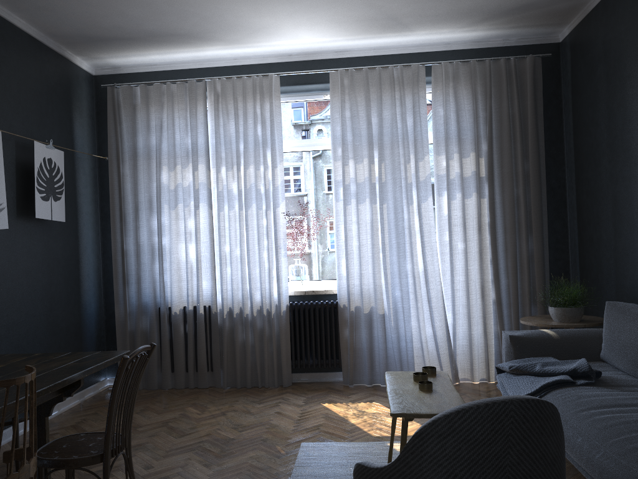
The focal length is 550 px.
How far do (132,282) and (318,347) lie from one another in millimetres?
1806

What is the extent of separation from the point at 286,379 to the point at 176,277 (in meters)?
1.34

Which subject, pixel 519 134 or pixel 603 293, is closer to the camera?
pixel 603 293

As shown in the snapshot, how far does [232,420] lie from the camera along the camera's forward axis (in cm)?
398

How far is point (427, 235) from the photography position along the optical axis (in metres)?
4.76

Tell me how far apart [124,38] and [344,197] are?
7.36 feet

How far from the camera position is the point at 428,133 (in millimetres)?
5178

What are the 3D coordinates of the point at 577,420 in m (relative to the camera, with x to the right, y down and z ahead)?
(1.18, 0.78, 2.51)

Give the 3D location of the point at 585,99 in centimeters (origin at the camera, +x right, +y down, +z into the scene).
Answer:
(213, -119, 441)

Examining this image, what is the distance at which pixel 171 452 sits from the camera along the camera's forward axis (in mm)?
3387

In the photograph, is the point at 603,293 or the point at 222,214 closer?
the point at 603,293

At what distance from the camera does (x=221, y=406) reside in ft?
14.3

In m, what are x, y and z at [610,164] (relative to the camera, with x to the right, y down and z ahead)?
(2.13, -0.61, 4.03)

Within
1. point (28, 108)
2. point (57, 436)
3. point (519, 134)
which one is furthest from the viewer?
point (519, 134)

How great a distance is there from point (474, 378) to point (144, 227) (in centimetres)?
322

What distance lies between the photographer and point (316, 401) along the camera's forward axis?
439 cm

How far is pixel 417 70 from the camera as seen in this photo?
4.78 m

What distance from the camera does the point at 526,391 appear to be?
3.05m

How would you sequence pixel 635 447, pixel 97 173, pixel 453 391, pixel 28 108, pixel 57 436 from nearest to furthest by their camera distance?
pixel 635 447, pixel 453 391, pixel 57 436, pixel 28 108, pixel 97 173

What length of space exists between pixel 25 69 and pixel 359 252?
299cm

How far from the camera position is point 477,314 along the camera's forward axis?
4775 mm

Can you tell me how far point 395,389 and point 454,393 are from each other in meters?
0.27

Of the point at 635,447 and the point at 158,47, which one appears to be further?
the point at 158,47
